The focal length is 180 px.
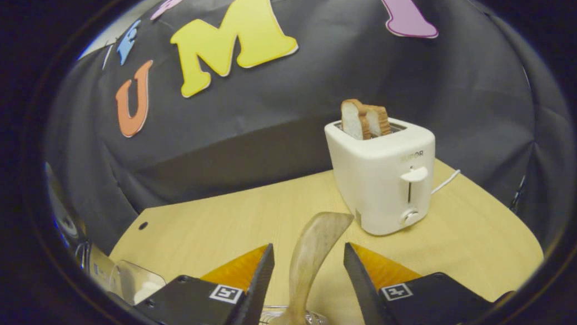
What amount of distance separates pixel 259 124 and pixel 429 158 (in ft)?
1.20

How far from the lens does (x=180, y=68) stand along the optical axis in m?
0.39

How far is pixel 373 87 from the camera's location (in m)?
0.35

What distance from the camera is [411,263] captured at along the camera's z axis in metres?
0.16

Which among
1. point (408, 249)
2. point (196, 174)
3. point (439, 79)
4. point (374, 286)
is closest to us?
point (374, 286)

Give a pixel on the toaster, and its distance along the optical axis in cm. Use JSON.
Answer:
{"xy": [382, 177], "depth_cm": 19.2}

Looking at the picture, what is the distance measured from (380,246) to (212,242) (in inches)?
12.62

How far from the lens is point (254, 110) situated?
0.42 meters

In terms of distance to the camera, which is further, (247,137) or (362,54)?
(247,137)

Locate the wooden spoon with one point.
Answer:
(312,257)

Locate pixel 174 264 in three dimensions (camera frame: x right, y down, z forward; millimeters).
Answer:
(-255, 237, 275)

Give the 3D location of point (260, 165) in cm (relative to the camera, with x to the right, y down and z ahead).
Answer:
(-7.4, 0.6, 48.9)

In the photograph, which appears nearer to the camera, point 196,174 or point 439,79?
point 439,79

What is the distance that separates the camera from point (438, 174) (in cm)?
30.1

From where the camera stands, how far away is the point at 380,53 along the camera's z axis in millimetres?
303

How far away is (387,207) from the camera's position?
209 mm

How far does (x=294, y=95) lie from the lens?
38.8 centimetres

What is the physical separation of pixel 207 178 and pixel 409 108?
2.020 feet

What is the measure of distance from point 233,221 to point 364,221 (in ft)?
0.93
